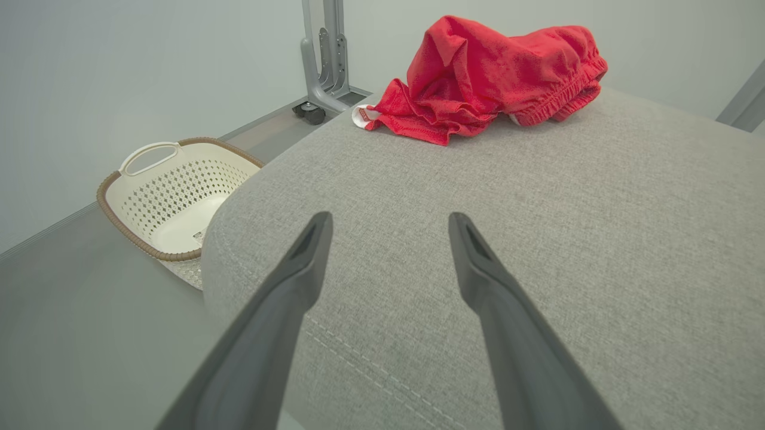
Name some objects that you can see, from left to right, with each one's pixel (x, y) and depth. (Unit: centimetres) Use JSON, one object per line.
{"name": "white plastic laundry basket", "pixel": [166, 208], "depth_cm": 62.8}
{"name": "grey metal rack", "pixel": [325, 87], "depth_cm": 97.4}
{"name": "red cloth garment", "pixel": [463, 73], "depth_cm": 23.5}

